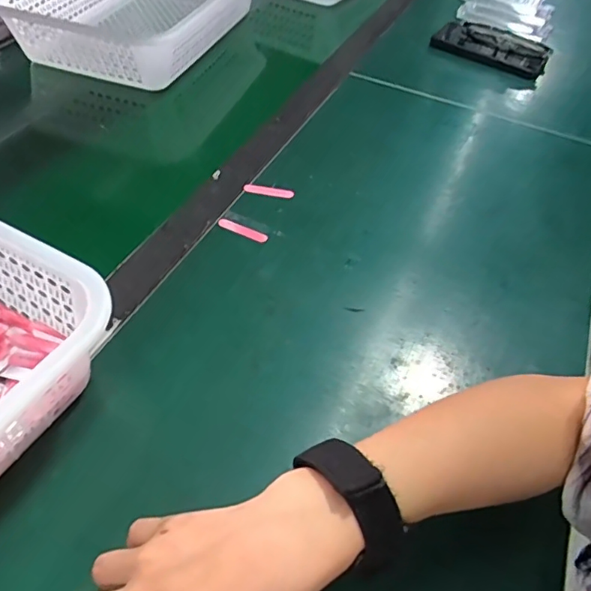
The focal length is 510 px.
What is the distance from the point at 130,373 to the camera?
381mm

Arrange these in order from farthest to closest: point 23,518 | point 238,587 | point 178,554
point 23,518, point 178,554, point 238,587

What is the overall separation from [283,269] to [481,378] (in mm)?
191

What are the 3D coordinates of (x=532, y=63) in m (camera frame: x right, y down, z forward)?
(0.317, -0.311, 0.675)

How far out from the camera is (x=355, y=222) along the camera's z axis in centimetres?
50.5

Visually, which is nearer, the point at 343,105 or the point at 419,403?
the point at 419,403

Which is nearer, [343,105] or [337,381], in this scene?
[337,381]

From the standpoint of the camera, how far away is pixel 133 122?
697mm

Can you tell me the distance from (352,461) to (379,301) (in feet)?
0.75

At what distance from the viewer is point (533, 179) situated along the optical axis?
1.792 feet

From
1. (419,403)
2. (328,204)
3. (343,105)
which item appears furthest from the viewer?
(343,105)

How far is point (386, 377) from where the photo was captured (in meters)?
0.39

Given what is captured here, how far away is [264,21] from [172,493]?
82.1 centimetres

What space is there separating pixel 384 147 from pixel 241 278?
255 mm

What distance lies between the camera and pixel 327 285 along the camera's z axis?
0.45m

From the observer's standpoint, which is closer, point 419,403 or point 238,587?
point 238,587

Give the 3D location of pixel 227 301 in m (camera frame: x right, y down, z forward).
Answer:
(-0.058, 0.005, 0.436)

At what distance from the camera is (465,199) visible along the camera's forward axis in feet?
1.74

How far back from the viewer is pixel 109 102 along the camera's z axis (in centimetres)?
68.6

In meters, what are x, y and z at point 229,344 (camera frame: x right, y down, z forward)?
(-0.052, 0.039, 0.409)

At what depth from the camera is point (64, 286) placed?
0.35 meters

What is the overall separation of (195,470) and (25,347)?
6.09 inches

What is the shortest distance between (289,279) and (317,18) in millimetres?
612
